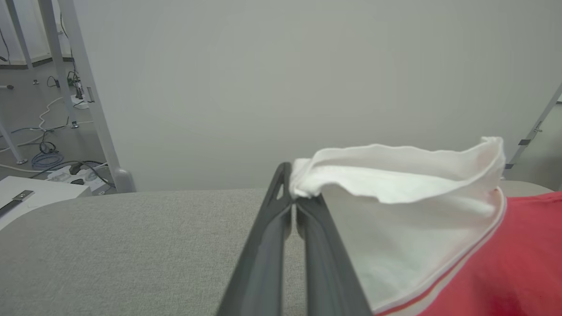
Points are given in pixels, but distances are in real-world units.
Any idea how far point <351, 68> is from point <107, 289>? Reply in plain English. The real-world distance between point <351, 68> and point <107, 289> is approximately 555mm.
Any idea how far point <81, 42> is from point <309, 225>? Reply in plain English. The real-world distance between point <81, 42> and point <309, 225> is approximately 600mm.
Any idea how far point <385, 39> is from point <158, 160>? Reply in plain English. The real-world distance between point <385, 39> and point <158, 160> is approximately 618mm.
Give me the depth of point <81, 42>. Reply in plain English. Point <81, 42> lies at roughly 441mm from the camera.
